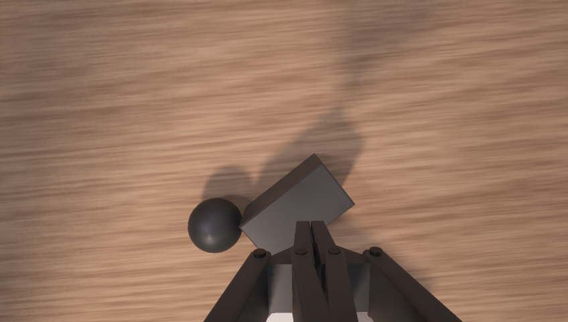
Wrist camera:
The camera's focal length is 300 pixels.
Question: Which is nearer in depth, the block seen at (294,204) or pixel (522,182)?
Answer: the block seen at (294,204)

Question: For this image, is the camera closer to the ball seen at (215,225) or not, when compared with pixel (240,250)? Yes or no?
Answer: yes

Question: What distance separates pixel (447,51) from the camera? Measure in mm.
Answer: 221 mm

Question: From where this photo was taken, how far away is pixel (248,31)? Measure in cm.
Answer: 21.7 cm

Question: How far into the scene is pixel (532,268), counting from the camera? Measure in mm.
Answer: 250 mm

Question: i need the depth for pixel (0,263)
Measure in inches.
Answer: 9.5 in

